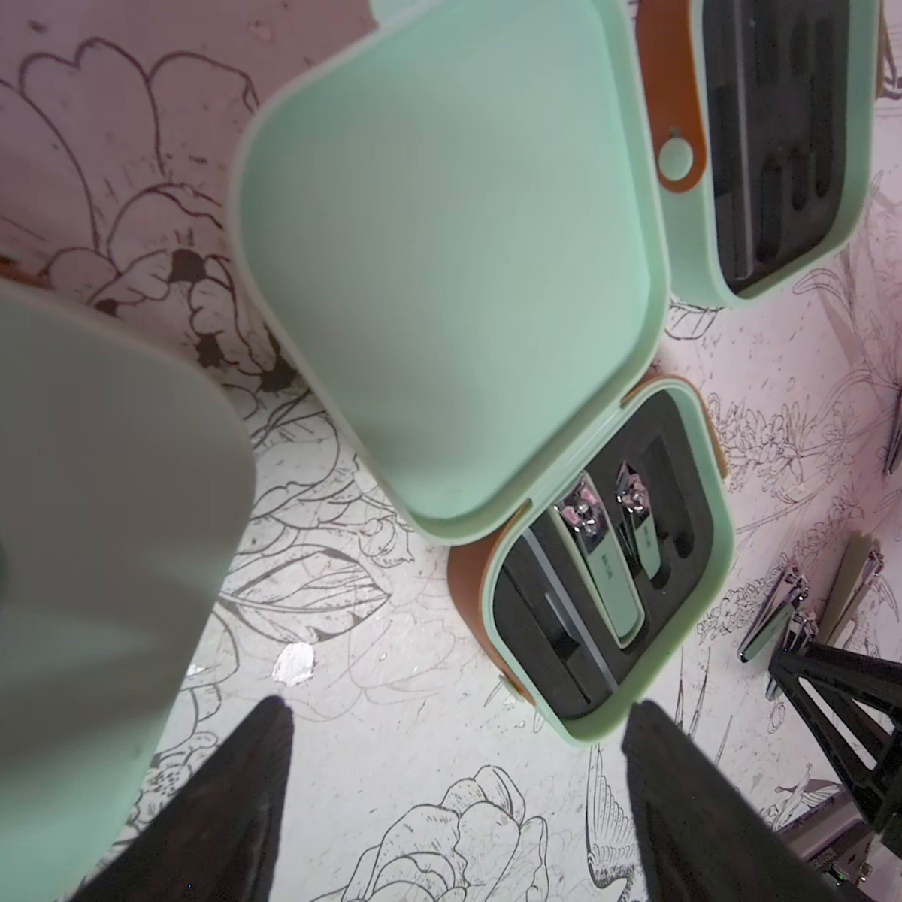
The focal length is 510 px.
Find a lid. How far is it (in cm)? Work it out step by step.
Position in the image: (449, 249)
Edges: (367, 38), (605, 424)
Span in pixels = √((605 − 367)² + (424 − 38)²) = 453 px
Physical span ≈ 10.7 cm
Depth = focal length × physical span / span in pixels = 510 × 10.7 / 453 = 12.0 cm
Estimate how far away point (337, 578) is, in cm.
14.2
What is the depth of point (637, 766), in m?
0.090
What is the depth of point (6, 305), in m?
0.074
